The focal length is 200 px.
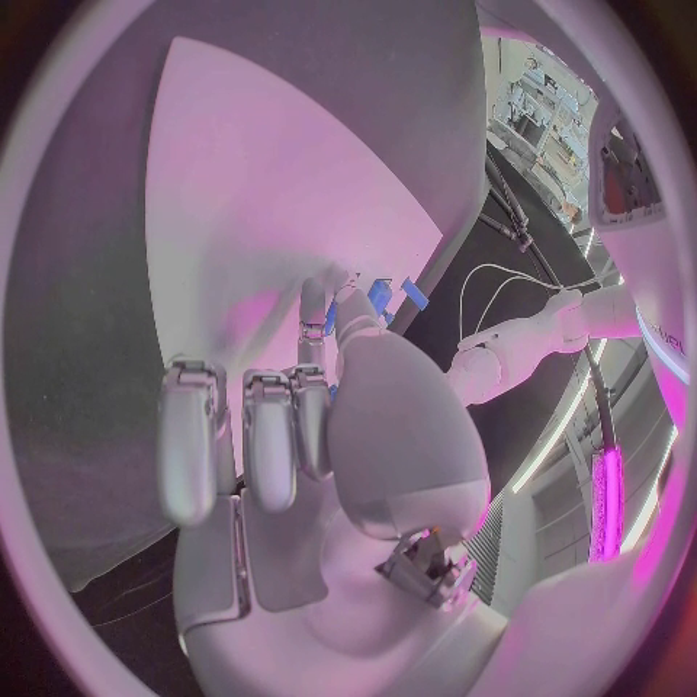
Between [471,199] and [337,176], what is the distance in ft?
1.317

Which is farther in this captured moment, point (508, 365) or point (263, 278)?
point (508, 365)

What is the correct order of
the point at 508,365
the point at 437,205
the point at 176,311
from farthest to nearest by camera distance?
the point at 508,365 > the point at 437,205 > the point at 176,311

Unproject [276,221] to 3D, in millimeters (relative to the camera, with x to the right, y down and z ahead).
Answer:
(-30, -47, 82)

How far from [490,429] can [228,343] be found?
1172 millimetres

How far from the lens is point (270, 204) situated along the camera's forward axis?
0.243 ft

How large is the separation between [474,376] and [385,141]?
321mm

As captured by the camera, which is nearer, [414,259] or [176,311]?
[176,311]

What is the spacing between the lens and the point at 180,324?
74mm

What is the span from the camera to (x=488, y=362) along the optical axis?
28.9cm

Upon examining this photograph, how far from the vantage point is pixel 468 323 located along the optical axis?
0.687 m

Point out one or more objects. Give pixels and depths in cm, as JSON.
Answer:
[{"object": "narrow blue block", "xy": [382, 298], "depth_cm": 17.2}]

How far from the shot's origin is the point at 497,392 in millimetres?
286

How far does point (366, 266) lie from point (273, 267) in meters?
0.095

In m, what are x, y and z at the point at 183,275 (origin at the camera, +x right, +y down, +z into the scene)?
(-0.064, -0.024, 0.063)

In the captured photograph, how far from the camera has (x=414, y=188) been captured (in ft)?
0.478

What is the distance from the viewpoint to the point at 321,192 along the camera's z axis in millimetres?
89

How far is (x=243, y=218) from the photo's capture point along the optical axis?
0.069 meters
